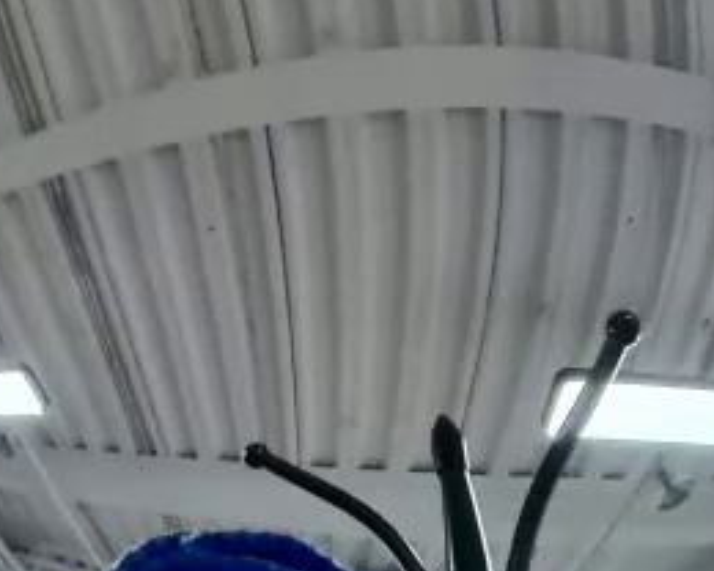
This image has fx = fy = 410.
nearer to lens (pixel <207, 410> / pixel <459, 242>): Pixel <459, 242>.
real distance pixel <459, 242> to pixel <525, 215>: 0.25 meters.
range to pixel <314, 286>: 1.66 meters.
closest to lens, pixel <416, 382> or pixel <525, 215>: Pixel <525, 215>.
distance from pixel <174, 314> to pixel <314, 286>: 0.62 meters.
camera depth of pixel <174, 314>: 1.69 meters.
